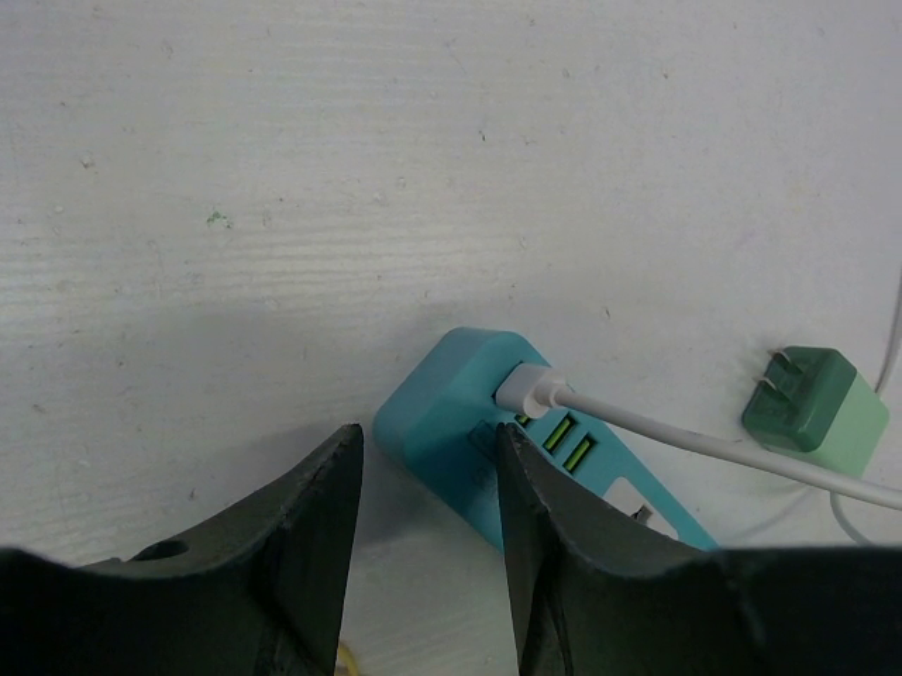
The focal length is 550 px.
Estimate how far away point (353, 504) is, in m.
0.13
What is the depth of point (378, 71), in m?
0.17
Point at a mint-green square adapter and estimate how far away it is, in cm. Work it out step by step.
Pixel: (812, 409)
Edges: (796, 456), (845, 358)
Span in pixels = √((845 - 796)² + (456 - 358)²) = 110 px
Real span ≈ 4.2 cm
Distance = focal length × real span / span in pixels = 550 × 4.2 / 110 = 21.0 cm
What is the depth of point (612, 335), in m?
0.20
